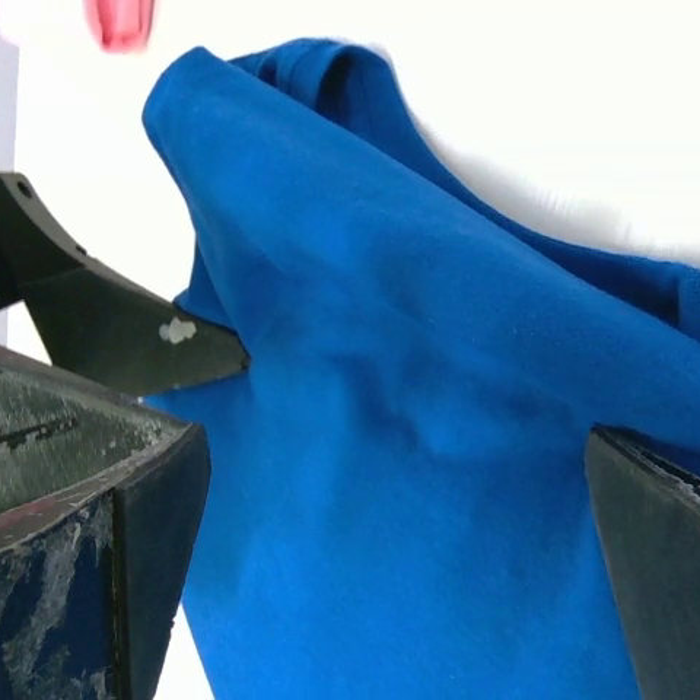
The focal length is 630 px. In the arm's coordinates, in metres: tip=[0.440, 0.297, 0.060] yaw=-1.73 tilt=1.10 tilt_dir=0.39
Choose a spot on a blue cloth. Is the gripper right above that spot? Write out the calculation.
Blue cloth: pixel (409, 439)
Where the gripper would land: (459, 433)
Gap right in the image ≈ -0.019 m
Gap up in the image ≈ -0.004 m
Image right, in the arm's axes = (cos(yaw), sin(yaw)) = (cos(-1.73), sin(-1.73)) = (-0.159, -0.987)
Image up, in the arm's axes = (-sin(yaw), cos(yaw)) = (0.987, -0.159)
Move = gap right · image right + gap up · image up = -0.019 · (-0.159, -0.987) + (-0.004) · (0.987, -0.159) = (-0.001, 0.019) m
New position = tip + move = (0.440, 0.297) + (-0.001, 0.019) = (0.439, 0.316) m
Distance to move = √((-0.001)² + 0.019²) = 0.019 m
Lined up (within 0.02 m)? 0.019 < 0.02, so yes
